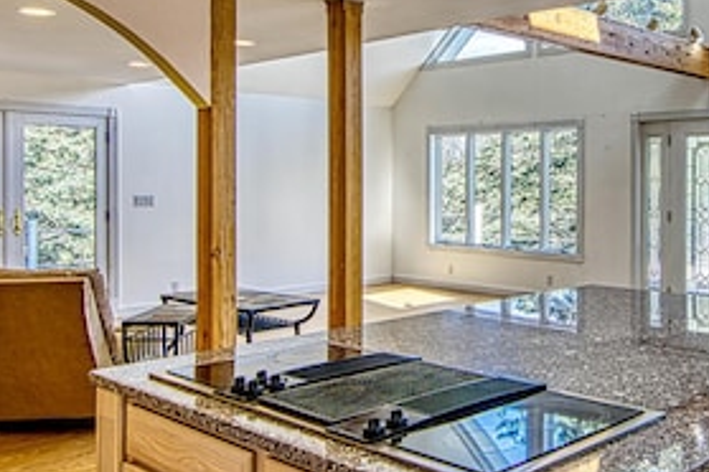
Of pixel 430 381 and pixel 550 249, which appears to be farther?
pixel 550 249

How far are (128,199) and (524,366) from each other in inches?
280

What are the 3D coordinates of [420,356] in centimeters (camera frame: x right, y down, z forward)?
(18, 32, 215)

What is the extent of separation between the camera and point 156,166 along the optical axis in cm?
876

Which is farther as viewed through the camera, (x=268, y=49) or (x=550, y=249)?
(x=550, y=249)

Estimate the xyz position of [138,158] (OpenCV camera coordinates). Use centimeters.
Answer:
(-209, -81, 865)

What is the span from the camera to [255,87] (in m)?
9.05

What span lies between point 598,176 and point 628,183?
375 mm

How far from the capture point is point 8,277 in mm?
4501

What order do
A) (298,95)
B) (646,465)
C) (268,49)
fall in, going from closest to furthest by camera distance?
(646,465) < (268,49) < (298,95)

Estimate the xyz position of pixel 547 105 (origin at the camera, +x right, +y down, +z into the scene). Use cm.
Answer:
(208, -141, 834)

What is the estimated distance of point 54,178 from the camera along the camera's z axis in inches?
325

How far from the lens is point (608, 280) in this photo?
25.8ft

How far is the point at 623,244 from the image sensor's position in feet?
25.2

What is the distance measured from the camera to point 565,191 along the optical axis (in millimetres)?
8280

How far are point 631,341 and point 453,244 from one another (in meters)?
7.35

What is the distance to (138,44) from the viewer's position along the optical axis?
11.8 ft

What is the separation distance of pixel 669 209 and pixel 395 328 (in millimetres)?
5633

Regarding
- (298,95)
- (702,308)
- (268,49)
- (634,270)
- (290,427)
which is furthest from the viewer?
(298,95)

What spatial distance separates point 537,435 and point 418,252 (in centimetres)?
854

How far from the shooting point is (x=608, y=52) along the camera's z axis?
19.4 feet

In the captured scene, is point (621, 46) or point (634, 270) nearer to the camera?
point (621, 46)

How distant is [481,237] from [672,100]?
290 centimetres
